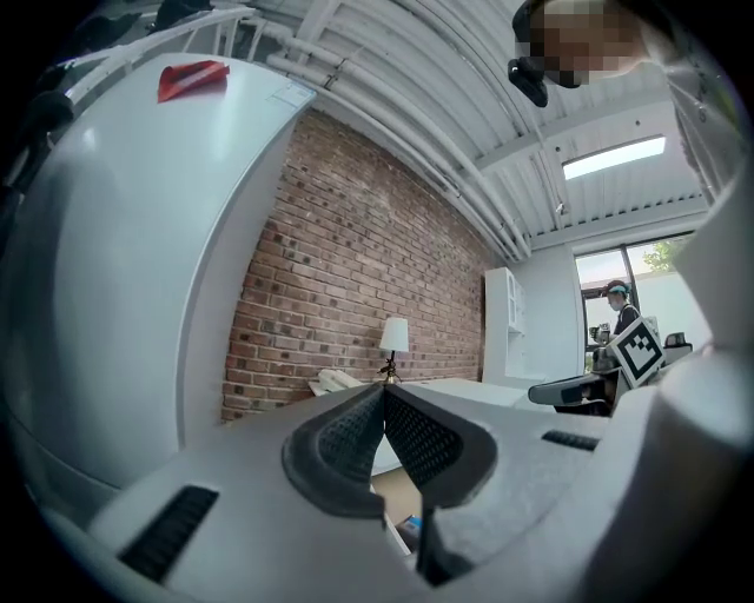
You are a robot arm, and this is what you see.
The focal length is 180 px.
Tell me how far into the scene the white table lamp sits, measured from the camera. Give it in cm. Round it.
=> 89
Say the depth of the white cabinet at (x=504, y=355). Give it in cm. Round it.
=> 148
